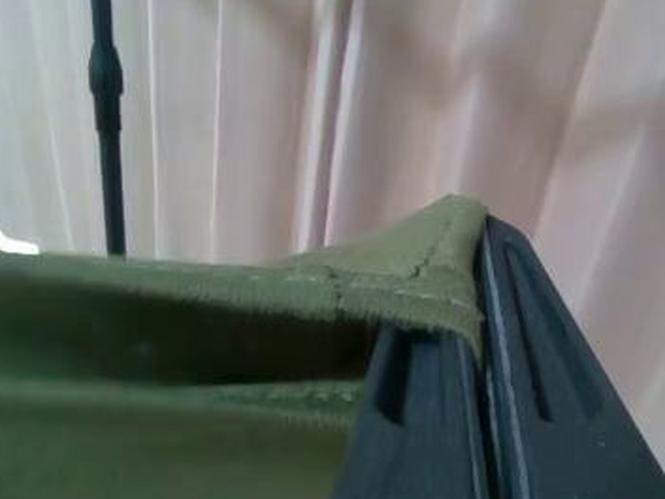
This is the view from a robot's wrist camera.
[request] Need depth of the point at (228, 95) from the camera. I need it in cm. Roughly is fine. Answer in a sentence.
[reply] The z-distance from the camera to the point at (228, 95) is 80 cm.
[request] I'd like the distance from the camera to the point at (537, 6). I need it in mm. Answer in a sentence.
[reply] Relative to the camera, the point at (537, 6) sits at a depth of 549 mm.
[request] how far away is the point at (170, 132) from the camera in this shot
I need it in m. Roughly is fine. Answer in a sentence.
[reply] From the lens, the point at (170, 132) is about 0.96 m away.
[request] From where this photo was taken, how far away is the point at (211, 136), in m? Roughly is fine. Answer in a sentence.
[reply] The point at (211, 136) is at a depth of 0.86 m.
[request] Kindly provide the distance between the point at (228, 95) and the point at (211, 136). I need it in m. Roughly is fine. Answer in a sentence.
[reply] The vector from the point at (228, 95) to the point at (211, 136) has a length of 0.08 m.
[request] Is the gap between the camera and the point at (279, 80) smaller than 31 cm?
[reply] no
